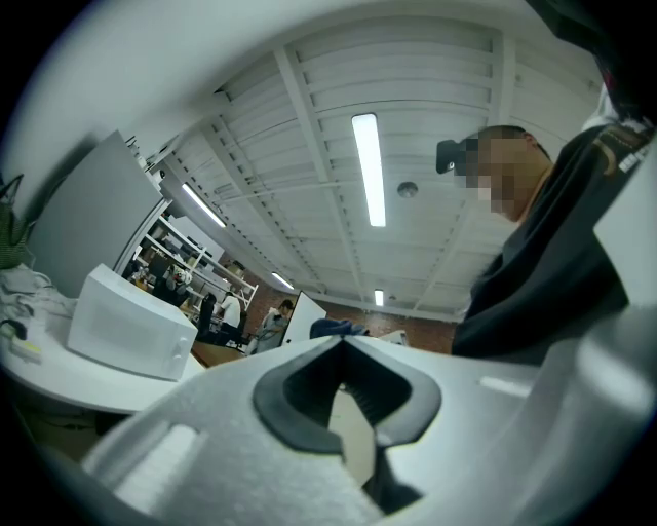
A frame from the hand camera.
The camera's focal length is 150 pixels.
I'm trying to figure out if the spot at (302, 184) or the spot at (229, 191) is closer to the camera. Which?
spot at (302, 184)
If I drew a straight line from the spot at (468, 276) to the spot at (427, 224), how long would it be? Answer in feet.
5.7
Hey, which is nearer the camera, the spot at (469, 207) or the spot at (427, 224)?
spot at (469, 207)
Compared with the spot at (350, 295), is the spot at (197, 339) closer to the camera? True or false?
True
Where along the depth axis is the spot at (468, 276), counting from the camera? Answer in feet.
8.3
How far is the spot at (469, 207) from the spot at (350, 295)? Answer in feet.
13.2
